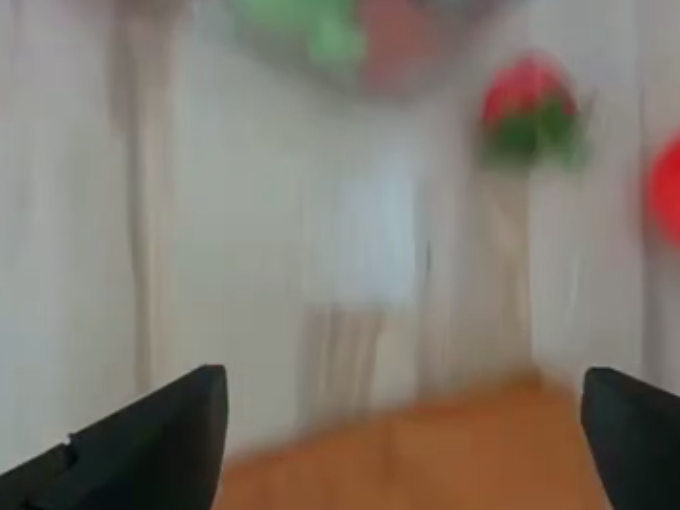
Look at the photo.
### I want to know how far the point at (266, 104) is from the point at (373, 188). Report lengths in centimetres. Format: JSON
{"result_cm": 5.0}

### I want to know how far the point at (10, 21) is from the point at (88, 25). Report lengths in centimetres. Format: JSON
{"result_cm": 2.8}

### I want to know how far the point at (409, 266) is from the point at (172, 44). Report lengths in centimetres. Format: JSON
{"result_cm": 11.9}

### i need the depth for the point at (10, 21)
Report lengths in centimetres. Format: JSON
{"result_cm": 22.8}

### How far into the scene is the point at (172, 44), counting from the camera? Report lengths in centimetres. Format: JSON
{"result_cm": 23.0}

